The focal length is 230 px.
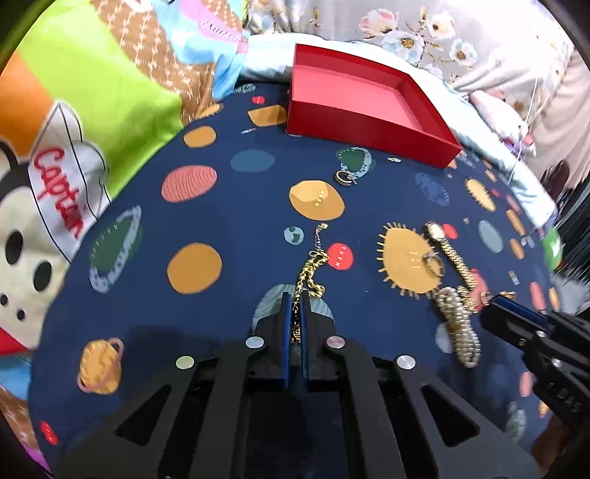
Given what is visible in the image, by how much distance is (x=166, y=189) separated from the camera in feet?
0.534

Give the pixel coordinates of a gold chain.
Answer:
(312,269)

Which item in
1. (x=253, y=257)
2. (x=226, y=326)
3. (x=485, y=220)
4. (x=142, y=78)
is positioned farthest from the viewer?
(x=485, y=220)

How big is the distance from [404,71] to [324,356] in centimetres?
115.4

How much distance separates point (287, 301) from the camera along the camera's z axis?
111mm

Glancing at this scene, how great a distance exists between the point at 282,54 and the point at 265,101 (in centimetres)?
25.1

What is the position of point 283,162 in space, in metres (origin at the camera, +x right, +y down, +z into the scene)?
(-0.011, -0.072, 0.205)

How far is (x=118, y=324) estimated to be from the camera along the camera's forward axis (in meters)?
0.096

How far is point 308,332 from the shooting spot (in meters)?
0.085

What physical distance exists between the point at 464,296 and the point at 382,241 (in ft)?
0.308

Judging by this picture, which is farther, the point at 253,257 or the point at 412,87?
the point at 412,87

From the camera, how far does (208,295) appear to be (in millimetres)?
122

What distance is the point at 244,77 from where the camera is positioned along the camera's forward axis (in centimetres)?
34.0

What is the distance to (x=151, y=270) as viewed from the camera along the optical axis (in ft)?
0.398

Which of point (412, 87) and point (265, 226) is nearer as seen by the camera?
point (265, 226)

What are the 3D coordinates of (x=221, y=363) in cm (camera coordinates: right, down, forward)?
(-2.5, 4.3, 6.7)

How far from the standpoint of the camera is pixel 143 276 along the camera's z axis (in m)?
0.118

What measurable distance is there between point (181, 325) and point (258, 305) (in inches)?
1.82
